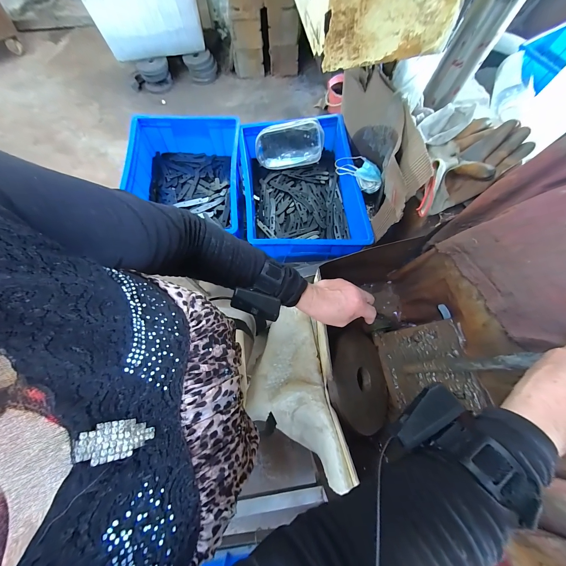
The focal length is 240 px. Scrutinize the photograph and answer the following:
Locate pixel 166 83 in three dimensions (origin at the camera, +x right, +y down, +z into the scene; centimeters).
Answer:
(-83.7, -143.1, 171.1)

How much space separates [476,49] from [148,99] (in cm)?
210.3

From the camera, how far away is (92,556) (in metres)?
0.12

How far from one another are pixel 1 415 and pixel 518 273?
500 millimetres

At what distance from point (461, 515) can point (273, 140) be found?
0.80 m

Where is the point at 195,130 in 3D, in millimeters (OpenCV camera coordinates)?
(-265, -461, 720)

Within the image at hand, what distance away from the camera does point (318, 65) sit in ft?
5.53

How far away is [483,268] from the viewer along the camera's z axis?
0.36 m

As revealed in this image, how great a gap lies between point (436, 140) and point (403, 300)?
0.35 metres

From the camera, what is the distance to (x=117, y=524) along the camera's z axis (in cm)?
13.8

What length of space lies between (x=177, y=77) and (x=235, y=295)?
2193mm

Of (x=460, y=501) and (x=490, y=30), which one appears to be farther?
(x=490, y=30)

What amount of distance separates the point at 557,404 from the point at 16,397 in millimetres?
375

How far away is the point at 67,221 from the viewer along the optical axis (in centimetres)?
17.1

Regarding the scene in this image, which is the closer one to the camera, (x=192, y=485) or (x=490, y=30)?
(x=192, y=485)

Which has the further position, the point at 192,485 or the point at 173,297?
the point at 173,297

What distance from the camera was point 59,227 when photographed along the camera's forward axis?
6.52 inches

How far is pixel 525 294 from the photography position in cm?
31.5

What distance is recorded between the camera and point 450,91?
46.3 cm

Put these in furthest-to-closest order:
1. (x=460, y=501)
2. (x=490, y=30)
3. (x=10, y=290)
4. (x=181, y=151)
(x=181, y=151) > (x=490, y=30) > (x=460, y=501) > (x=10, y=290)

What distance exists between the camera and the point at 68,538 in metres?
0.12

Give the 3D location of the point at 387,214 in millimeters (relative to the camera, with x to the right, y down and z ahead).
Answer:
(229, -151, 524)

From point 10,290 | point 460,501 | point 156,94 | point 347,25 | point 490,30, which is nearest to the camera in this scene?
point 10,290
